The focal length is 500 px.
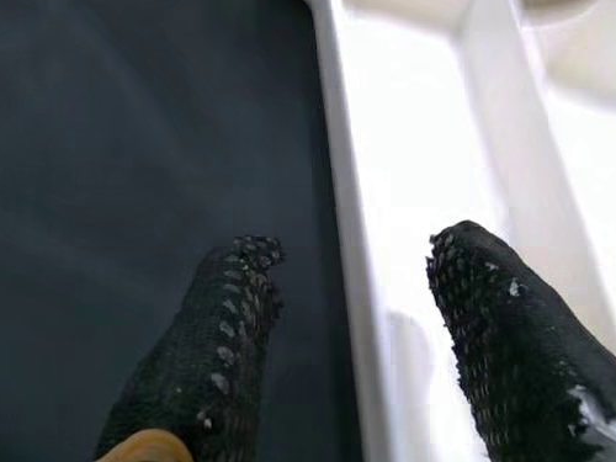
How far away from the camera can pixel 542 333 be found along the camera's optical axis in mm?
65

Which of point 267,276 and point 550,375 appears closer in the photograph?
point 550,375

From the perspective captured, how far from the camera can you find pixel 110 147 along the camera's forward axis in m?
0.155

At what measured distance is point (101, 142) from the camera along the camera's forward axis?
156 mm

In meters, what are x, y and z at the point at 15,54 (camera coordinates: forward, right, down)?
(0.162, -0.096, -0.058)

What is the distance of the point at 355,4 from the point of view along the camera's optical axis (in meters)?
0.211

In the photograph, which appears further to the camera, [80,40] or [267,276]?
[80,40]

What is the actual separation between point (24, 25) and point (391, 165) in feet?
0.442

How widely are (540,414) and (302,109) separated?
134 millimetres

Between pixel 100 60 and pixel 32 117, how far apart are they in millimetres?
29

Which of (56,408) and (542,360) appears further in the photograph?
(56,408)

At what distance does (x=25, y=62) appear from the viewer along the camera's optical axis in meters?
0.162

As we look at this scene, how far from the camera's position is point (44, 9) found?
0.171 meters

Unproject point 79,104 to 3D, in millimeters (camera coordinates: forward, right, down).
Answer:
(158, -73, -40)

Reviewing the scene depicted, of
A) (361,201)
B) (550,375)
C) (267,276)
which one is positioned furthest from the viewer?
(361,201)

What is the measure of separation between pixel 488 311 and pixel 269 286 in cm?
3.8

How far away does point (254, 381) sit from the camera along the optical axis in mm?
74

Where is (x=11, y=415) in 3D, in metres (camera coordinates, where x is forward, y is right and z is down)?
(0.119, -0.070, 0.044)

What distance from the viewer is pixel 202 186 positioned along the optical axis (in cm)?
15.6

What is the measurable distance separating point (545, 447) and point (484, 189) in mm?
132

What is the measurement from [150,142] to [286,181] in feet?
0.146

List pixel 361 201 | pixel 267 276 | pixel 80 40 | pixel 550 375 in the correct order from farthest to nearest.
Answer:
pixel 80 40, pixel 361 201, pixel 267 276, pixel 550 375

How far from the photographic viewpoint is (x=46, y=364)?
12.5 cm
